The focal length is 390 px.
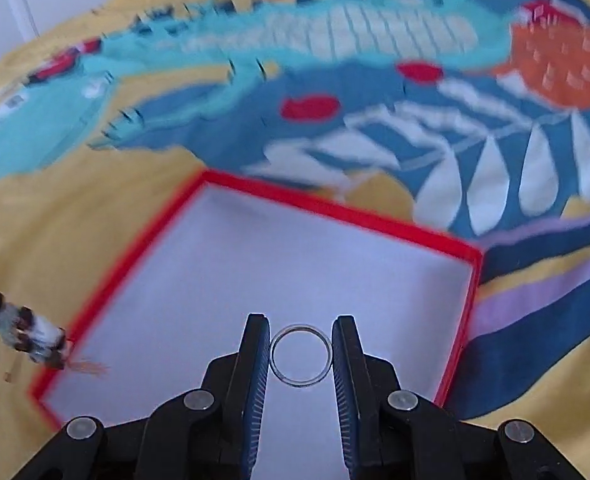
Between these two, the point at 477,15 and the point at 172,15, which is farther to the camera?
the point at 172,15

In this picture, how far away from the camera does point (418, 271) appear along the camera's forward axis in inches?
9.28

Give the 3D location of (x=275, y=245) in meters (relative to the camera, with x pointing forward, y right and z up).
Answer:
(0.268, -0.013, -0.004)

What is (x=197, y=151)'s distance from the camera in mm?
346

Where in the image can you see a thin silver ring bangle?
[301,356]

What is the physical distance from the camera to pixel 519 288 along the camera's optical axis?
0.687 ft

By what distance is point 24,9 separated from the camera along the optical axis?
1.601m

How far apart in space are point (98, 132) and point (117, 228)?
7.24 inches

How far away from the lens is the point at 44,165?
1.273ft

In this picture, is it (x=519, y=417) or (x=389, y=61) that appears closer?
(x=519, y=417)

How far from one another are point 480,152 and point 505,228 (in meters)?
0.086

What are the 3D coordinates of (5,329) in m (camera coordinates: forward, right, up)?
(0.103, -0.100, -0.032)

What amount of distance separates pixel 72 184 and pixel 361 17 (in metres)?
0.473

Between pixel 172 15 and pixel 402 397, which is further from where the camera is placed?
pixel 172 15

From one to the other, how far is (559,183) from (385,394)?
0.901 ft

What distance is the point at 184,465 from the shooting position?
2.36 inches

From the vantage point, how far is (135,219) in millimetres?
303

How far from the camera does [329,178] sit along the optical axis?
0.289 meters
